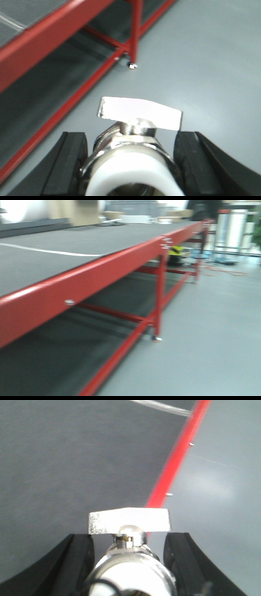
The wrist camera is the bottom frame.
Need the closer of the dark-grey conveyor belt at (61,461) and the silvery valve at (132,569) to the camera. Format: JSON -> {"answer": "silvery valve"}
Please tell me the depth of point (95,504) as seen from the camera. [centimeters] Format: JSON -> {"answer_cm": 46.1}
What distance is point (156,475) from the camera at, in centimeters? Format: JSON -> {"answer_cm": 50.4}
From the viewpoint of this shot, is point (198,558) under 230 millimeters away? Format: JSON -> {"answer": true}
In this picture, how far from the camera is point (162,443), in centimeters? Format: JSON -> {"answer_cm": 56.0}
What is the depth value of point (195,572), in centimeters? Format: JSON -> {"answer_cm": 8.3}
